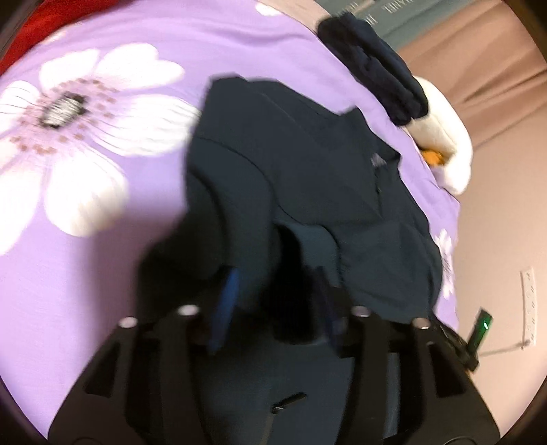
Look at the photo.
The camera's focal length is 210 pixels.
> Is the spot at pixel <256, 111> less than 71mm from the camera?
No.
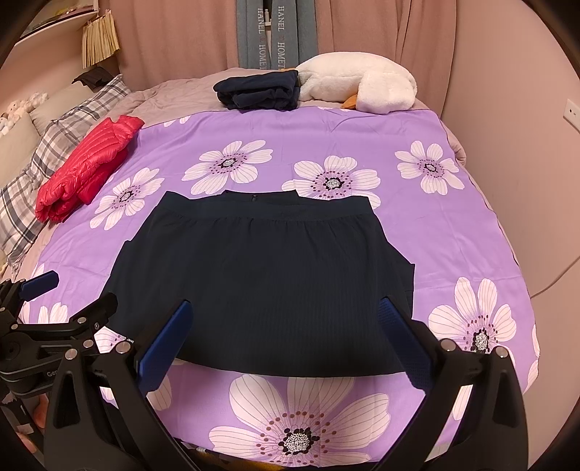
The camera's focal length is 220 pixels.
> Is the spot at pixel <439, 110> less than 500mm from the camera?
No.
